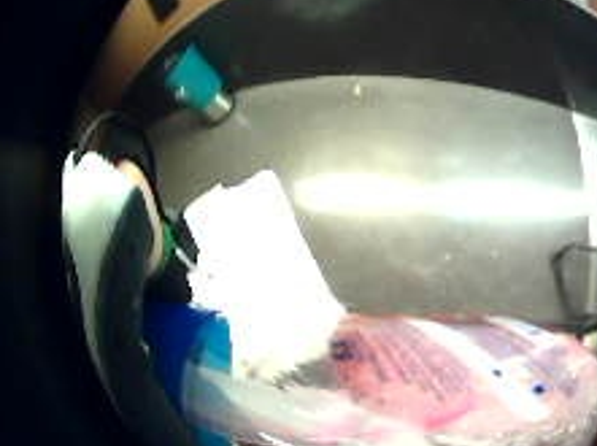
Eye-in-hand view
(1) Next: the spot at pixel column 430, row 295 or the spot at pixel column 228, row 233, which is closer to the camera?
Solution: spot at pixel column 430, row 295
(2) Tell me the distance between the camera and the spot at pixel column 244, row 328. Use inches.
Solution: 13.5
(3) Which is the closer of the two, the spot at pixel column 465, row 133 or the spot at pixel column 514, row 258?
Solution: spot at pixel column 514, row 258
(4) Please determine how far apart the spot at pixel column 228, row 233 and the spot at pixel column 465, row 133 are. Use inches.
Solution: 15.1
